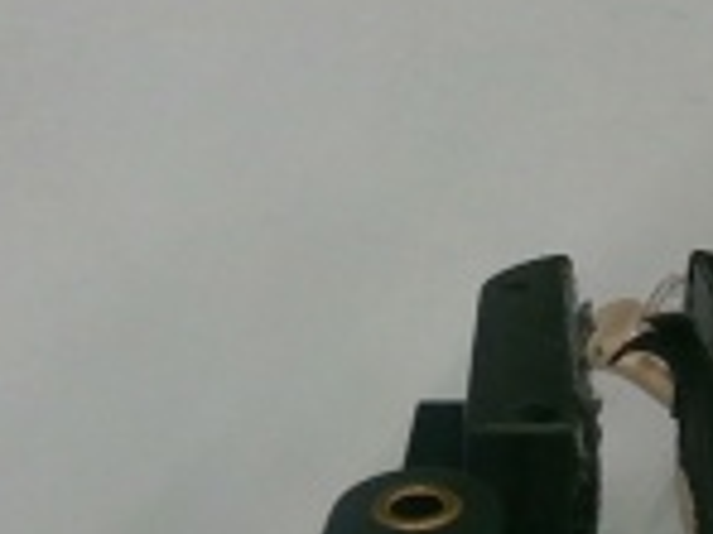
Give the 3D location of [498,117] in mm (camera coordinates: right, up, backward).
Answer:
(51, 52, -368)

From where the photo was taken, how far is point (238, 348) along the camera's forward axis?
0.28 metres

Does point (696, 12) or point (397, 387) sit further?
point (696, 12)

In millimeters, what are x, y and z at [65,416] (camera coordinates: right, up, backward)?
(-66, -36, -259)

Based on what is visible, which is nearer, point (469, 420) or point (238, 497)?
point (469, 420)

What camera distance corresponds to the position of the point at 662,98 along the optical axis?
1.303ft

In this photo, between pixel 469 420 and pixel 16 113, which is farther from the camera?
pixel 16 113

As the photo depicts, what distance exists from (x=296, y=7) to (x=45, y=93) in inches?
3.85

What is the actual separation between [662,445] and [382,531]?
0.748 ft

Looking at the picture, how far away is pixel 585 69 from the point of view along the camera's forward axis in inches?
15.72

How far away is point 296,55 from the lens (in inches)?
14.50

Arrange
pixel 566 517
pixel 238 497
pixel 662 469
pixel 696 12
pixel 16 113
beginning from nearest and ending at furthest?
pixel 566 517 < pixel 238 497 < pixel 662 469 < pixel 16 113 < pixel 696 12

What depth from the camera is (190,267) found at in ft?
0.97

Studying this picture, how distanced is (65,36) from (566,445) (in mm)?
303

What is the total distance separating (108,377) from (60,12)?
0.14m

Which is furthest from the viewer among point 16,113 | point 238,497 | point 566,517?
point 16,113

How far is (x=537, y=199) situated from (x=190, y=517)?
159 mm

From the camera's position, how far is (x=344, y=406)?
0.27 meters

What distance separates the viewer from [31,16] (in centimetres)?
35.4

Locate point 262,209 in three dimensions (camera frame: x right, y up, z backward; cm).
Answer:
(-2.5, 1.6, -31.6)

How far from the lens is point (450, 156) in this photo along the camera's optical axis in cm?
35.0

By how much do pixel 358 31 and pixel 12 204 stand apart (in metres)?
0.14

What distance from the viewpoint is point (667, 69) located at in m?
0.41
